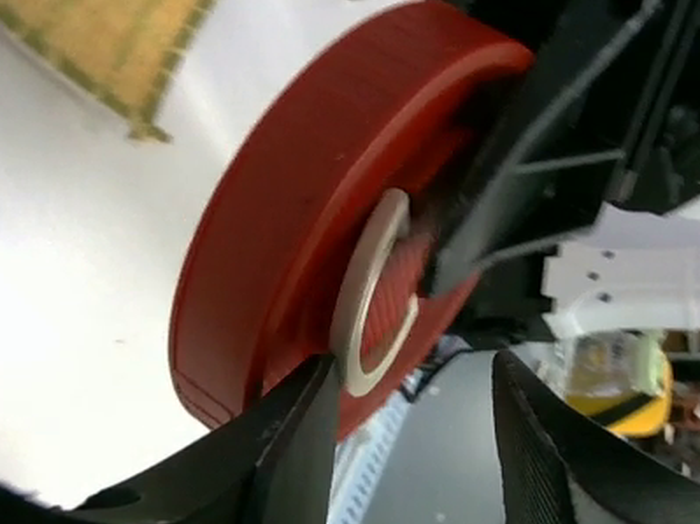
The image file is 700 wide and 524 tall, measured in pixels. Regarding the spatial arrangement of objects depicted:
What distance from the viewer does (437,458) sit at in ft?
2.311

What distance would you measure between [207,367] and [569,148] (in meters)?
0.106

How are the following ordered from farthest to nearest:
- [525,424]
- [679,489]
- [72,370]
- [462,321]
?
[462,321] → [72,370] → [525,424] → [679,489]

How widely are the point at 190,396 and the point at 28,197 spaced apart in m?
0.218

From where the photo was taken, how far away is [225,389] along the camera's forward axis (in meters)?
0.131

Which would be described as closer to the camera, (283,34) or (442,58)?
(442,58)

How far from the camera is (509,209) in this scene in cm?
16.3

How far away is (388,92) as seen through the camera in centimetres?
12.0

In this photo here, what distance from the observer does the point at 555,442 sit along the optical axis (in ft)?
0.292

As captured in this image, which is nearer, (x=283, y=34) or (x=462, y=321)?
(x=283, y=34)

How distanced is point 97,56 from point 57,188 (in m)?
0.066

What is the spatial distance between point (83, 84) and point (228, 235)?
24.0 cm

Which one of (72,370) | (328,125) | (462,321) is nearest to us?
(328,125)

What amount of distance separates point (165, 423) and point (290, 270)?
30.1 centimetres

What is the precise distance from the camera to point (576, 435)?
0.302ft

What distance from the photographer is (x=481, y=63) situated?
0.134m

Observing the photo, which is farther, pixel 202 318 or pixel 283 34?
pixel 283 34

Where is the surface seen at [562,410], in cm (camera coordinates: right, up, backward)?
(3.3, -2.3, -10.3)

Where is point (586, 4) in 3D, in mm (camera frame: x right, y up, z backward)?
(55, 60, -156)

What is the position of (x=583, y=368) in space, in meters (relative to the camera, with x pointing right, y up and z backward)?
(0.400, -0.184, -1.143)

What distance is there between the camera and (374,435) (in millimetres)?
588

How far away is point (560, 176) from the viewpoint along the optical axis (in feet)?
0.630
